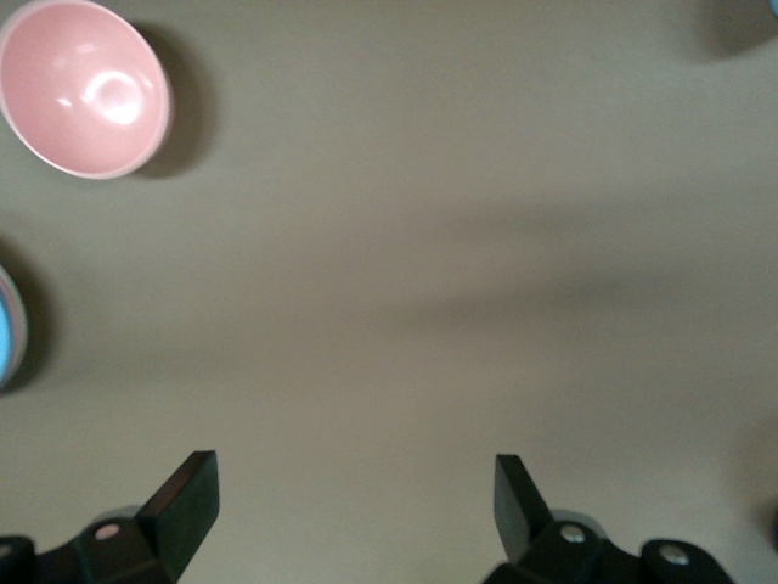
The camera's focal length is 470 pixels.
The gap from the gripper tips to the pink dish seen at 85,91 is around 44 centimeters.
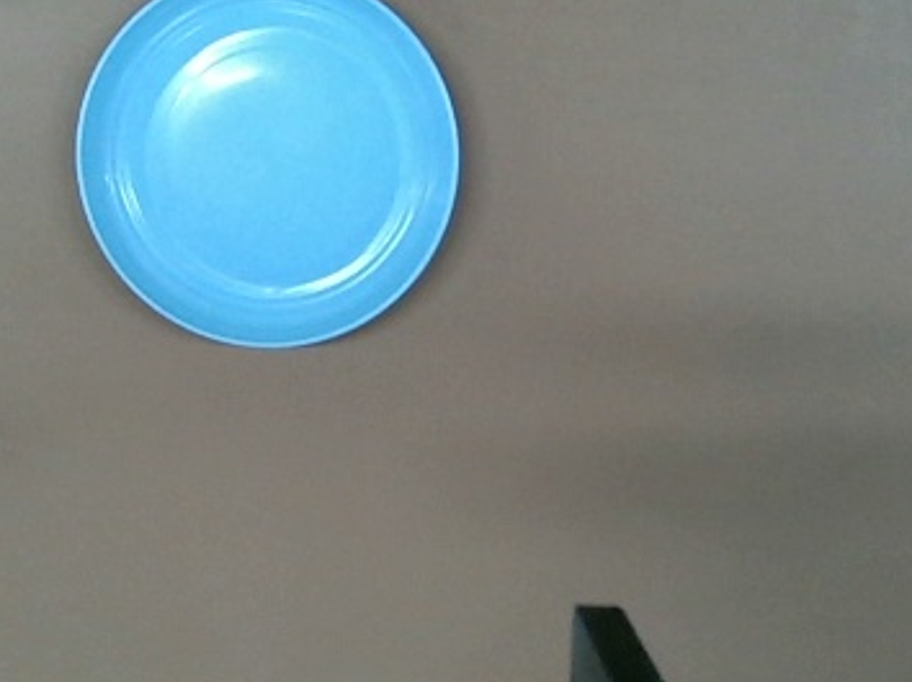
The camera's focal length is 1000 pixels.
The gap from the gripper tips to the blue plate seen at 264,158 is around 39 centimeters.
